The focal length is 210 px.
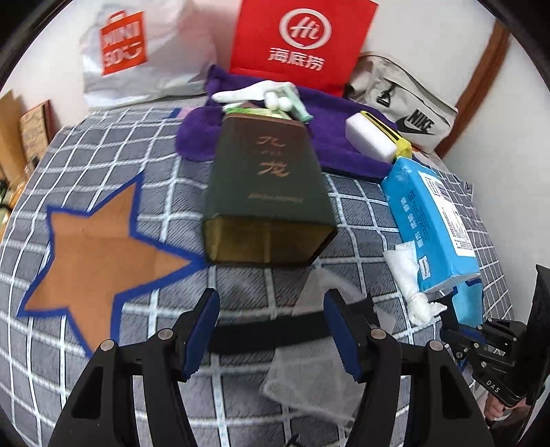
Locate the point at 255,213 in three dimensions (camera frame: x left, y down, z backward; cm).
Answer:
(0.8, -1.3, -10.8)

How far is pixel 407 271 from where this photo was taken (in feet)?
0.580

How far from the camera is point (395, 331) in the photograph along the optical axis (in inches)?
6.06

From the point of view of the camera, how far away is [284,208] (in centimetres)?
11.4

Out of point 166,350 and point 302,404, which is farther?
point 302,404

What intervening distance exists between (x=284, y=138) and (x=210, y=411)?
0.667ft

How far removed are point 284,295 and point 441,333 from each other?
0.612 ft

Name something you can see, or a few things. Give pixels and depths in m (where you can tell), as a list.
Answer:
- black band (268,335)
- white block (371,137): 0.239 m
- dark green box (264,179): 0.122 m
- purple towel (329,130): 0.298 m
- grey mesh pouch (303,378)

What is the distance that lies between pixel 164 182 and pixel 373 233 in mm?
216

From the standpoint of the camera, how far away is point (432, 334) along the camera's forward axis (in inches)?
6.17

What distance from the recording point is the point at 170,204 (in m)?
0.167

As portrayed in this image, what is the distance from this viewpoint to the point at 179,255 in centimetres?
14.8

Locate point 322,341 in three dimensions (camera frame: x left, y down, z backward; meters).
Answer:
(-0.037, 0.075, -0.138)

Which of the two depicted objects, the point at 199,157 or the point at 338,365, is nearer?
the point at 338,365

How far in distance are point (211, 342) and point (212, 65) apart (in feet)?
1.184

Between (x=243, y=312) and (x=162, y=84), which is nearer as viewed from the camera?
(x=243, y=312)

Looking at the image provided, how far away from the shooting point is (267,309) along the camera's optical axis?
144 millimetres

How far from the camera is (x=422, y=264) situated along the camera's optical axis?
178 millimetres
